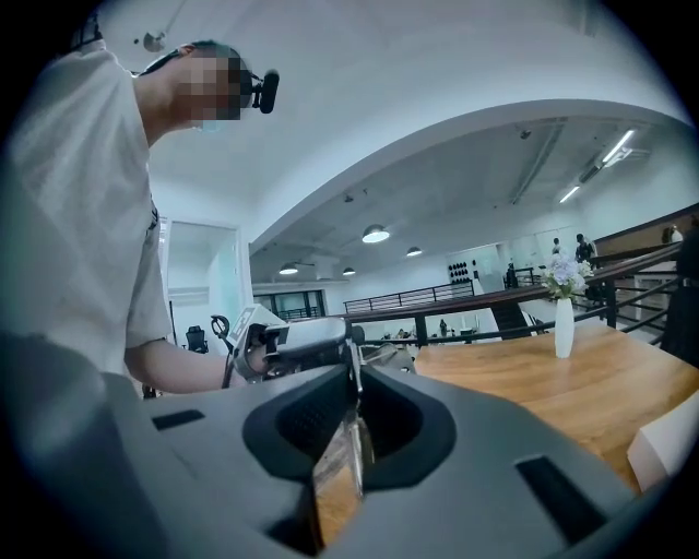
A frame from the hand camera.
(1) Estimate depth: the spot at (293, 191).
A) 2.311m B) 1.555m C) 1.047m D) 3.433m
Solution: B
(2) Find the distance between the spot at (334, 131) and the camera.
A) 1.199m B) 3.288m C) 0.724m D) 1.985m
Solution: A
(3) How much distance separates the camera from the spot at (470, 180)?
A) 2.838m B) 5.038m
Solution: A
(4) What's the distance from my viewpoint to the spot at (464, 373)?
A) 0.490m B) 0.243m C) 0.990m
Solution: A
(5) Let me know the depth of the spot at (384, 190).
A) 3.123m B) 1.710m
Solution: A
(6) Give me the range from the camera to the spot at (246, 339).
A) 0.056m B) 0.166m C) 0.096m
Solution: B
